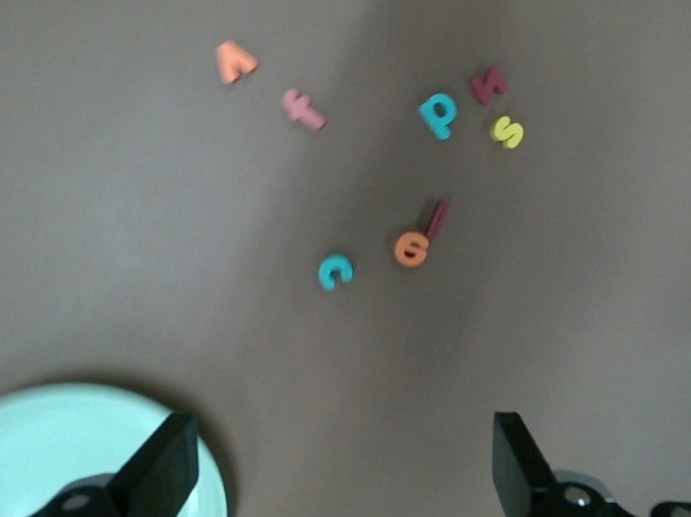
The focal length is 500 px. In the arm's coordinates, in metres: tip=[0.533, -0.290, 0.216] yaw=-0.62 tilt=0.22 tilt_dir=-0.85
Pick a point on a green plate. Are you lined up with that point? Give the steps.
Green plate: pixel (42, 438)
Going straight down, the gripper lands at: (302, 280)
Gap right in the image ~ -0.179 m
Gap up in the image ~ -0.093 m
Image right, in the arm's axes = (cos(yaw), sin(yaw)) = (cos(-0.62), sin(-0.62)) = (0.814, -0.581)
Image up, in the arm's axes = (-sin(yaw), cos(yaw)) = (0.581, 0.814)
Move = gap right * image right + gap up * image up = -0.179 * (0.814, -0.581) + (-0.093) * (0.581, 0.814) = (-0.200, 0.028) m
Target = tip + move = (0.533, -0.290) + (-0.200, 0.028) = (0.333, -0.262) m
Length of the move = sqrt((-0.200)**2 + 0.028**2) = 0.202 m
Lined up (within 0.02 m)? 0.202 >= 0.02, so no
